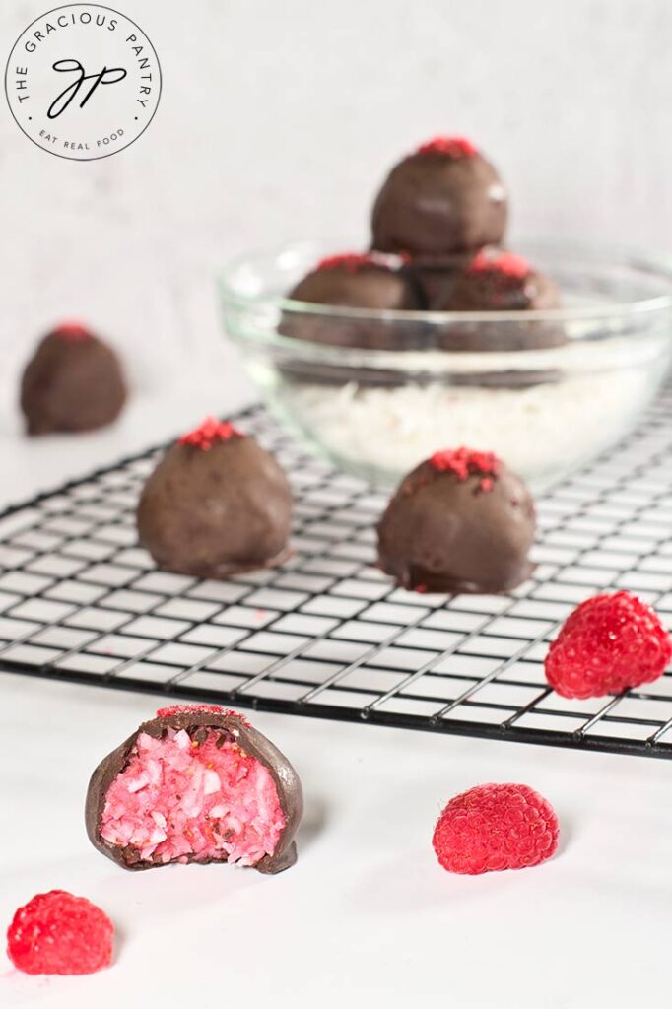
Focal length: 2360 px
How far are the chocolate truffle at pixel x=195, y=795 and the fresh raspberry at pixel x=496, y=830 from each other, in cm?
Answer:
5.2
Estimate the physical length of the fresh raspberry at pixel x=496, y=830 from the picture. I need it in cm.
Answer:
2.2
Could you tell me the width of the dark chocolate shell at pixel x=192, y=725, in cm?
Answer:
3.6
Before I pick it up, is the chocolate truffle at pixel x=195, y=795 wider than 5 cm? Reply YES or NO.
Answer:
NO.
